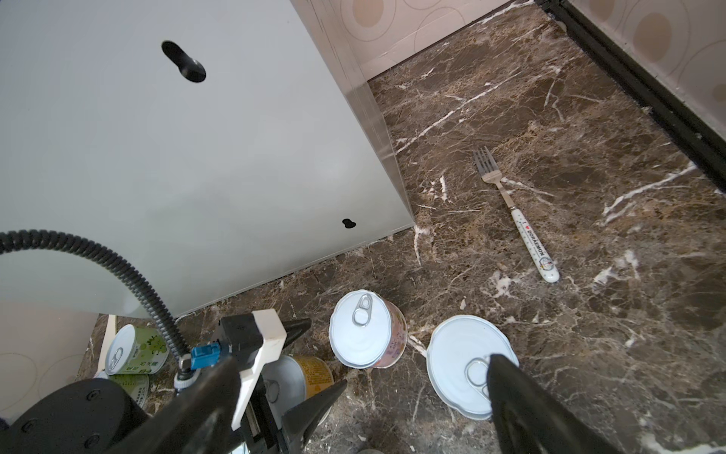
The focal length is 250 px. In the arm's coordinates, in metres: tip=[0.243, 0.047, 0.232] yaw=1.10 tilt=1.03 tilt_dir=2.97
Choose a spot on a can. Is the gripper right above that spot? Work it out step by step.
Can: at (369, 330)
Going straight down, the gripper lands at: (440, 369)
Gap right in the image ≈ -0.070 m
Gap up in the image ≈ 0.035 m
Image right, in the arm's axes = (cos(yaw), sin(yaw)) = (cos(1.10), sin(1.10)) = (0.454, 0.891)
Image up, in the arm's axes = (-sin(yaw), cos(yaw)) = (-0.891, 0.454)
Move = gap right * image right + gap up * image up = -0.070 * (0.454, 0.891) + 0.035 * (-0.891, 0.454) = (-0.063, -0.046) m
Goal = tip + move = (0.243, 0.047) + (-0.063, -0.046) = (0.180, 0.001) m
Distance to move = sqrt((-0.063)^2 + (-0.046)^2) = 0.078 m
Lined up (within 0.02 m)? 0.078 >= 0.02, so no
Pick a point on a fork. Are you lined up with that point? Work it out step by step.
Fork: at (490, 172)
Going straight down, the gripper lands at: (440, 369)
Gap right in the image ≈ 0.086 m
Gap up in the image ≈ 0.215 m
Image right, in the arm's axes = (cos(yaw), sin(yaw)) = (cos(1.10), sin(1.10)) = (0.454, 0.891)
Image up, in the arm's axes = (-sin(yaw), cos(yaw)) = (-0.891, 0.454)
Move = gap right * image right + gap up * image up = 0.086 * (0.454, 0.891) + 0.215 * (-0.891, 0.454) = (-0.153, 0.174) m
Goal = tip + move = (0.243, 0.047) + (-0.153, 0.174) = (0.090, 0.221) m
Distance to move = sqrt((-0.153)^2 + 0.174^2) = 0.232 m
Lined up (within 0.02 m)? 0.232 >= 0.02, so no
